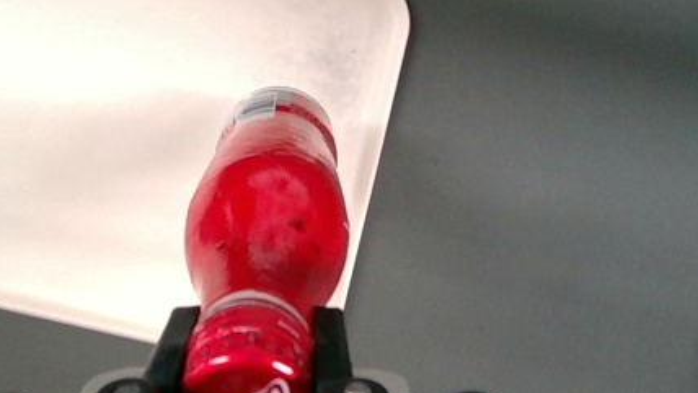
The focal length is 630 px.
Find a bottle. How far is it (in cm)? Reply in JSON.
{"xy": [268, 224], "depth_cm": 16.3}
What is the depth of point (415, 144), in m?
0.413
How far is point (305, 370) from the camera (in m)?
0.118
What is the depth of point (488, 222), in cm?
41.7
